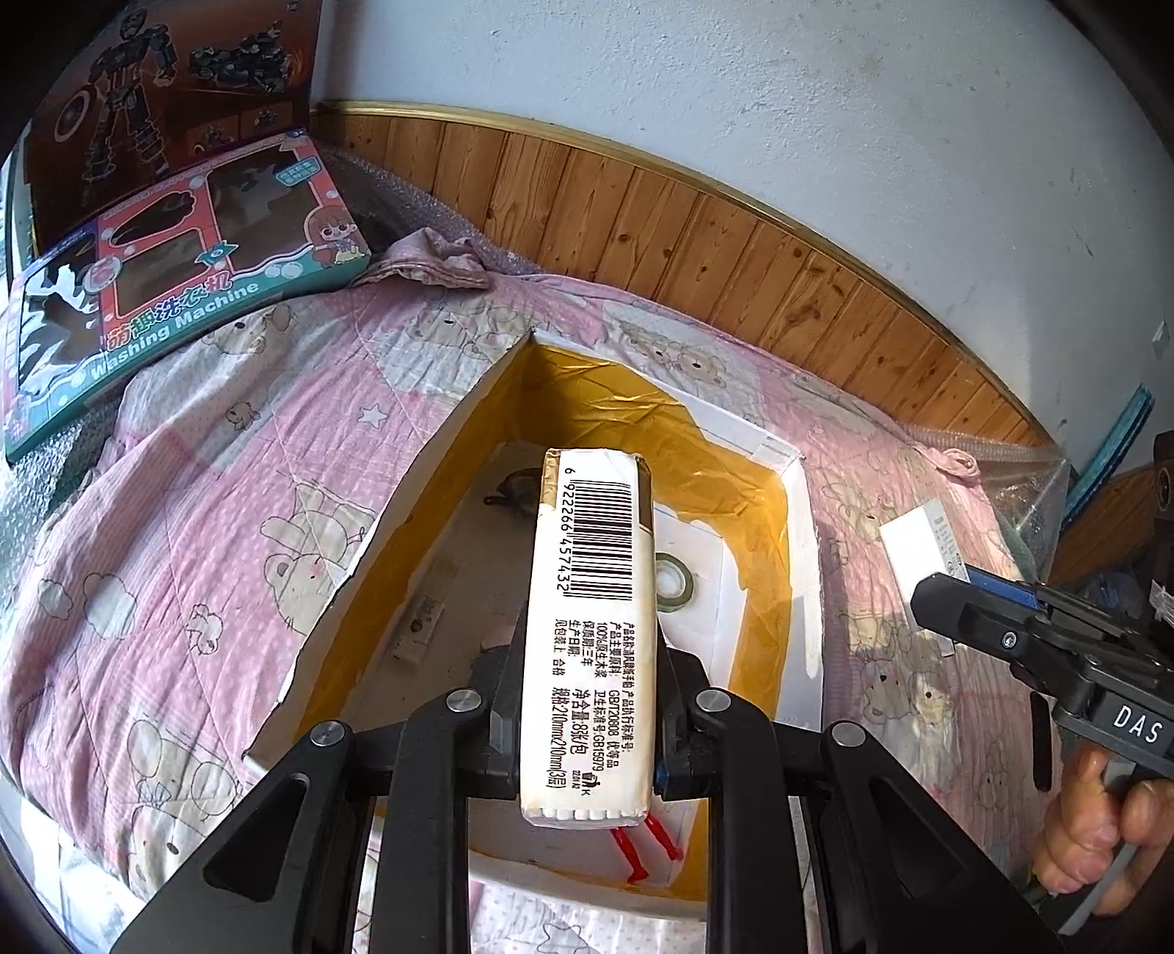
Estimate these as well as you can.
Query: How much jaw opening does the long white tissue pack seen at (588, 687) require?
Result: 2.3 cm
